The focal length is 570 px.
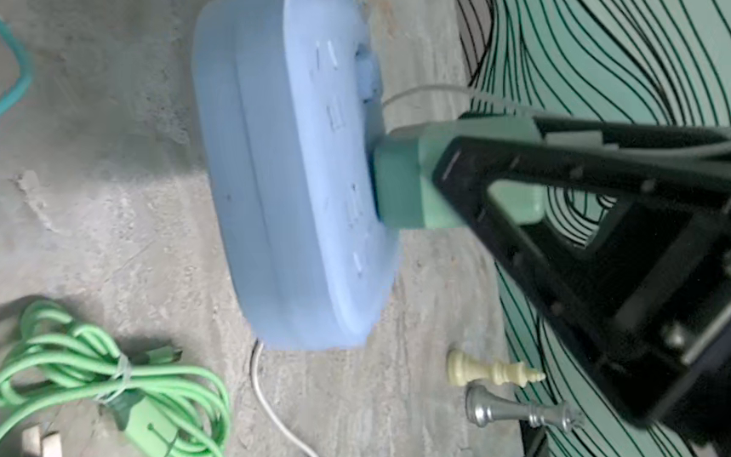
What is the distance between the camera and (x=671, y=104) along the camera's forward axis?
588 millimetres

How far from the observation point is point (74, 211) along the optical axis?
7.68 inches

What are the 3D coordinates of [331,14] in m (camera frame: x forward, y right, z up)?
(0.162, -0.010, 0.057)

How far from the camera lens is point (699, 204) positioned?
6.37 inches

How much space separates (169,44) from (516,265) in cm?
16.7

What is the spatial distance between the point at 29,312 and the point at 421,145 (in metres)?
0.137

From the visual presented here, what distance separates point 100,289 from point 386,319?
23.2cm

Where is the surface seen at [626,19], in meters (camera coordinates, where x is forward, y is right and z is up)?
(0.583, 0.220, 0.176)

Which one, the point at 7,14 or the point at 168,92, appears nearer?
the point at 7,14

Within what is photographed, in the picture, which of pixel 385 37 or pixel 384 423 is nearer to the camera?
pixel 384 423

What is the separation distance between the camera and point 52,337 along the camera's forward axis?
0.169 meters

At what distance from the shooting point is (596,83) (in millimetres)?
605

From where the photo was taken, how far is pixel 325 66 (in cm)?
15.5

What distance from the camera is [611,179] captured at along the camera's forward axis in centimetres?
17.0

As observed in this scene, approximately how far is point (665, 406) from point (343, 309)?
8.1 centimetres

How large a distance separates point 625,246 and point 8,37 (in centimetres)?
18.9

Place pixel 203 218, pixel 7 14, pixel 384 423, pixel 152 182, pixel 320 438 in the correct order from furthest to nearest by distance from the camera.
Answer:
pixel 384 423 > pixel 320 438 > pixel 203 218 > pixel 152 182 > pixel 7 14

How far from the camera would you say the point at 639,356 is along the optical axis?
0.170 m

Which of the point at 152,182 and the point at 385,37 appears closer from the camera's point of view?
the point at 152,182

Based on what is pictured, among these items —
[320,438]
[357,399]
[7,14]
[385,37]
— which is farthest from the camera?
[385,37]

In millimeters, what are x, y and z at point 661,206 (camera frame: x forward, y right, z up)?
(166, 69, 6)

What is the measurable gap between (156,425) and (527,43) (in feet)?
1.735

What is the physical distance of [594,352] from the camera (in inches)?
6.86
